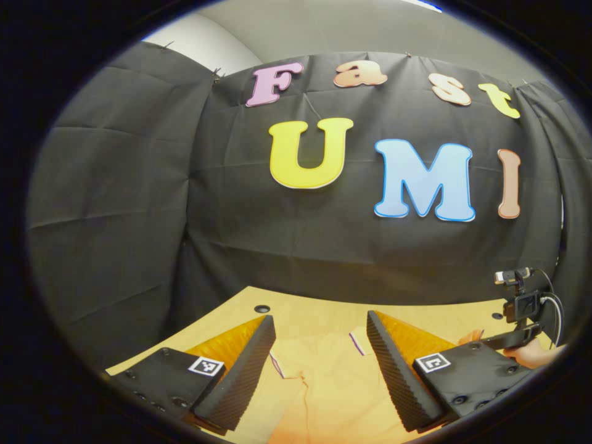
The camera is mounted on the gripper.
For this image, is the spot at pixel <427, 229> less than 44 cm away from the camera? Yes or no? no
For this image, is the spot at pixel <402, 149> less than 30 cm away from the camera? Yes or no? no
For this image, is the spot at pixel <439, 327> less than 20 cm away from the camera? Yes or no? no
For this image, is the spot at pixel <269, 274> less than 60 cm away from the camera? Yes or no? no
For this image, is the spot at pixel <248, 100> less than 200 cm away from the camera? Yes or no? yes
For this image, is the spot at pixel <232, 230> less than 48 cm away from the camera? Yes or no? no
